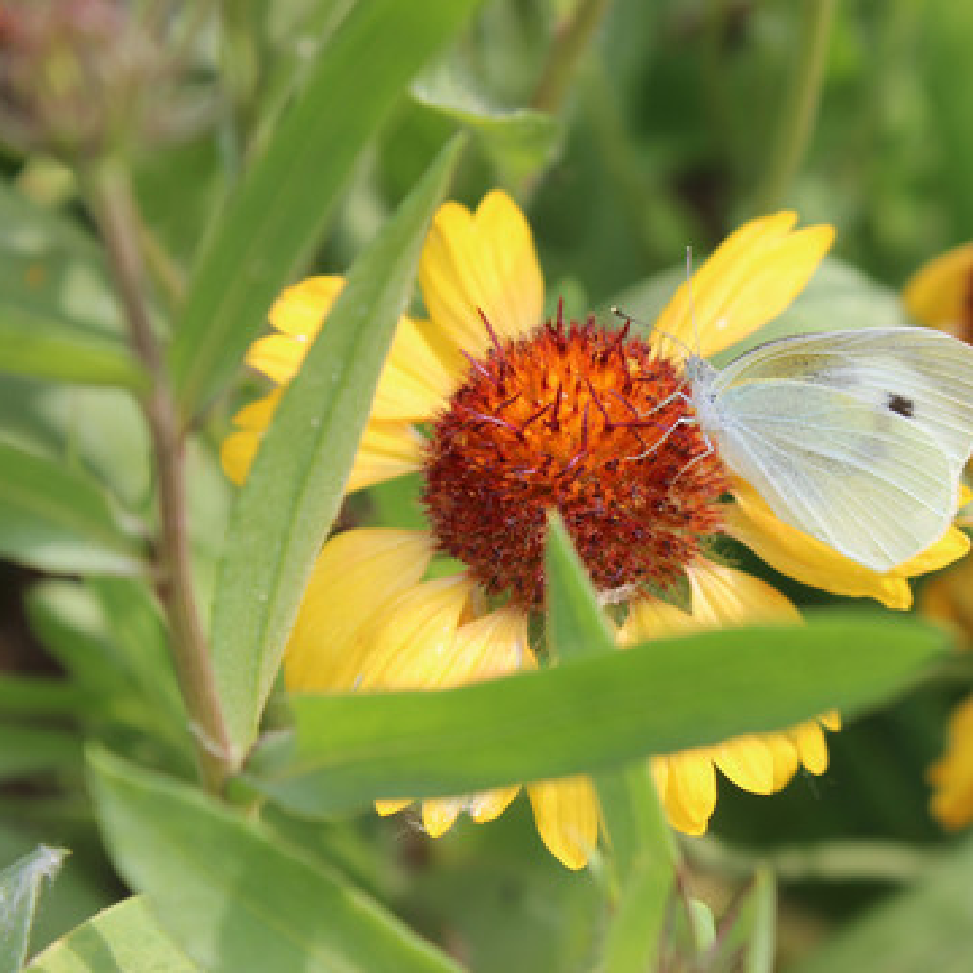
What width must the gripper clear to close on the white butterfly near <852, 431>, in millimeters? 27 millimeters
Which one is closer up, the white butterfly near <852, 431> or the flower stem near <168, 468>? the flower stem
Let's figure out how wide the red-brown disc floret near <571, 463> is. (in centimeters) 2.6 centimeters
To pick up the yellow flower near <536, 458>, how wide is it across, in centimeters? 5.9 centimeters
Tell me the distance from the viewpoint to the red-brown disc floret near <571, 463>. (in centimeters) 20.8 centimeters
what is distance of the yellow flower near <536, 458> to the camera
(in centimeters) 20.9 centimeters
